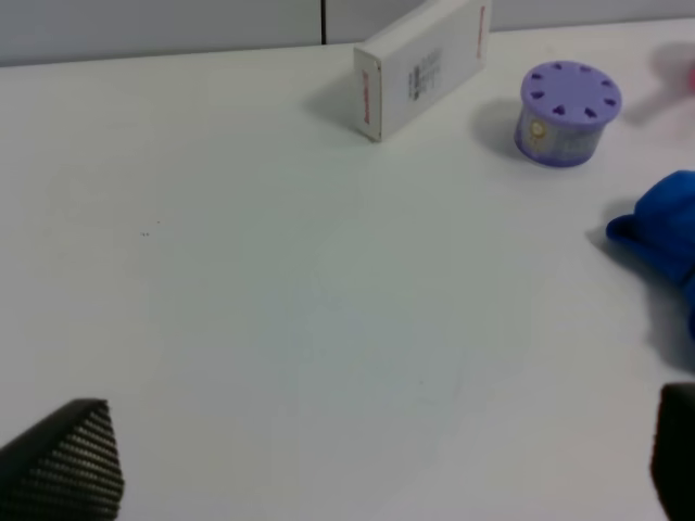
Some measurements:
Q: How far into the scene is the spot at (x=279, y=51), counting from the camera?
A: 62.9 cm
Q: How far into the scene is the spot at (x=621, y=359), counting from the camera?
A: 41.4 cm
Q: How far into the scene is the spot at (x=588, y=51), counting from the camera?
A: 63.8 cm
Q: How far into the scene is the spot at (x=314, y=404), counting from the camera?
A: 38.9 cm
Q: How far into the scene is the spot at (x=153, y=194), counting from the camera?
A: 50.1 cm
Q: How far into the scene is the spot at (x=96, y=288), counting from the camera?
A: 44.3 cm
